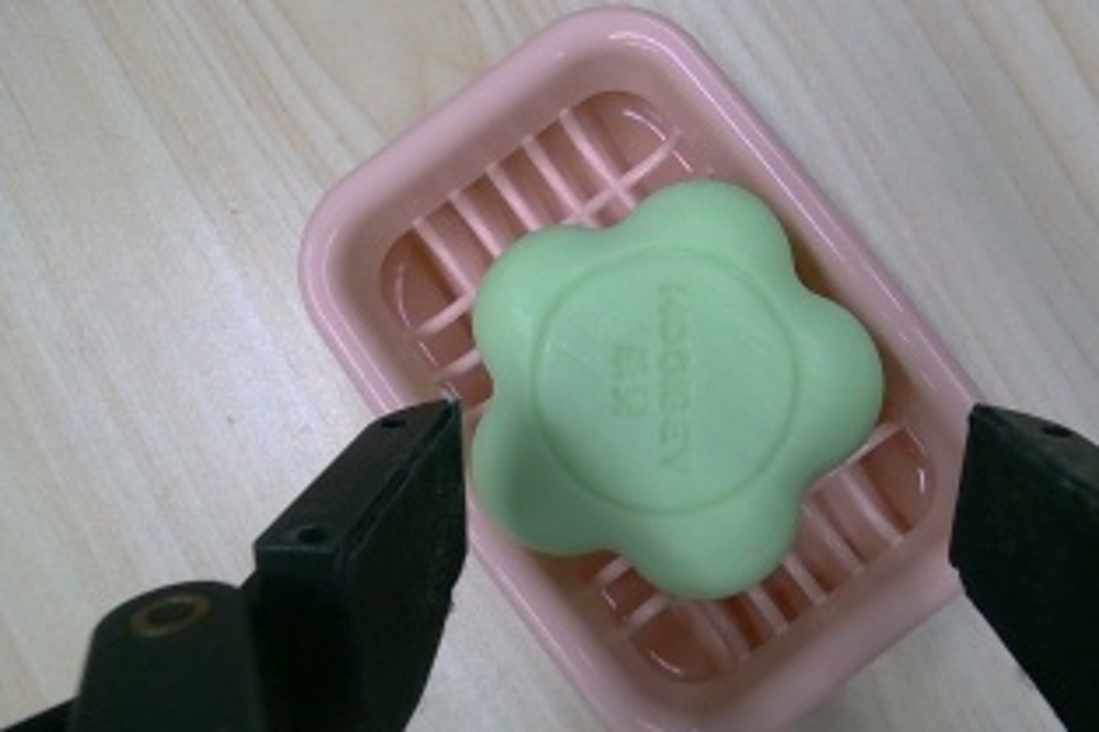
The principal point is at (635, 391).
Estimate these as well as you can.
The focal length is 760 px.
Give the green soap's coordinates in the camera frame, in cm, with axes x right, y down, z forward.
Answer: (0.8, -0.2, 11.1)
